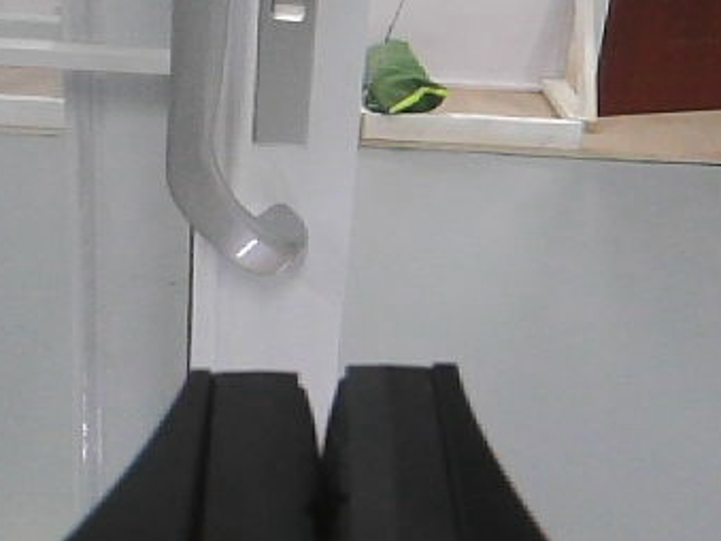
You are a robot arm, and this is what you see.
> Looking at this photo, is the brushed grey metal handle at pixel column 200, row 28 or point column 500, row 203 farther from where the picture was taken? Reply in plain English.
I think point column 500, row 203.
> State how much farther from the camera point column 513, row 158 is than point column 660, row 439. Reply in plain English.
3.2 ft farther.
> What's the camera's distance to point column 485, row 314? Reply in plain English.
Looks like 6.5 ft.
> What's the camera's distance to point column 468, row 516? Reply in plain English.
Roughly 0.3 ft from the viewpoint.
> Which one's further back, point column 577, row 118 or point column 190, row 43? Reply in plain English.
That would be point column 577, row 118.
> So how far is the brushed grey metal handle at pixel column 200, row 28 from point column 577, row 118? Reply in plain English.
approx 8.2 ft
